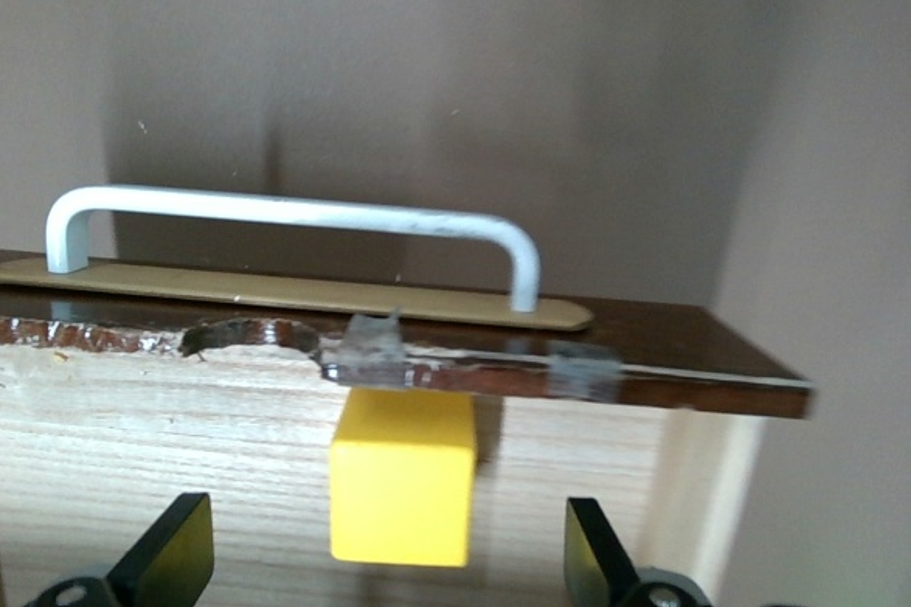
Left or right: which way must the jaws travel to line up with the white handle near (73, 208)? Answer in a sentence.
In the photo, the white handle near (73, 208) is found to the left of the gripper.

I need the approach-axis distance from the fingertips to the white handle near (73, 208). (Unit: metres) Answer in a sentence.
Ignoring sideways offset, the white handle near (73, 208) is ahead of the fingertips along the tool axis by 0.049 m.

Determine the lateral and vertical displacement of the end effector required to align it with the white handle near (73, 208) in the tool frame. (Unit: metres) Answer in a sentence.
The sideways and vertical offset from the gripper's axis to the white handle near (73, 208) is 0.111 m to the left and 0.083 m up.

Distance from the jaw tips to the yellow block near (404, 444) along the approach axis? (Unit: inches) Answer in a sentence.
The approach-axis offset between the TCP and the yellow block near (404, 444) is 1.8 in.

